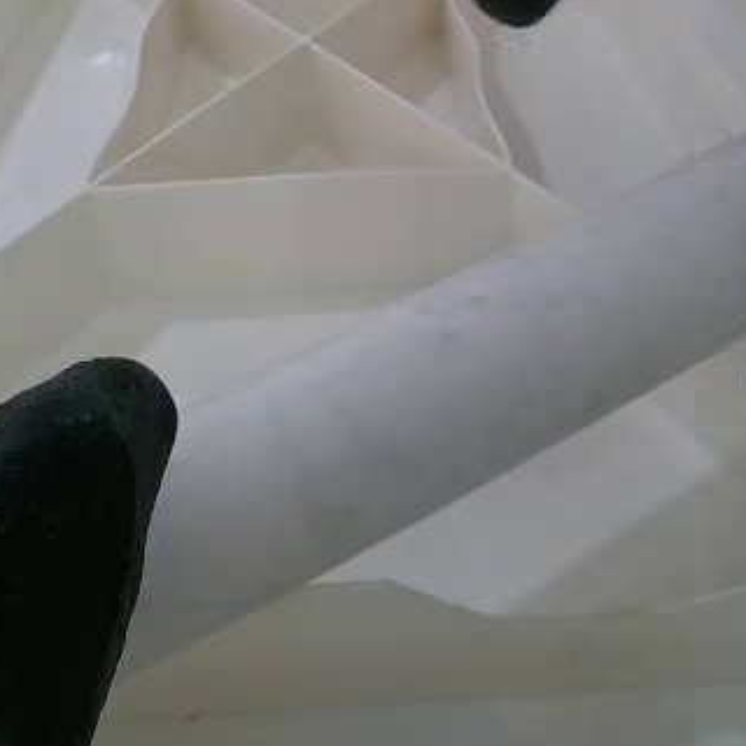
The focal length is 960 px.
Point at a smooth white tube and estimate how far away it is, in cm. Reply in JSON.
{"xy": [315, 462], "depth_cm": 11.2}
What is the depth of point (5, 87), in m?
0.32
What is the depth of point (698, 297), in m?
0.13
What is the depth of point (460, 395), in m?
0.12
